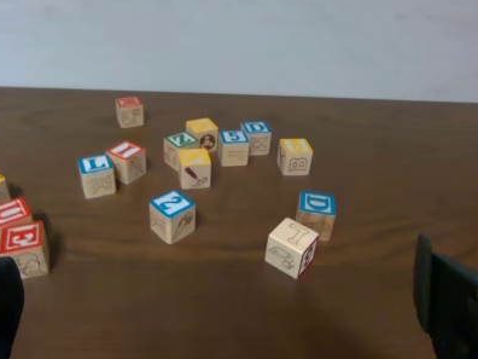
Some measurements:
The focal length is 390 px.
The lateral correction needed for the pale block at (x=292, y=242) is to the right.
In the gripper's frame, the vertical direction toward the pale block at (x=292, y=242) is down.
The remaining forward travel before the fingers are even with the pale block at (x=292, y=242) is 7.0 in.
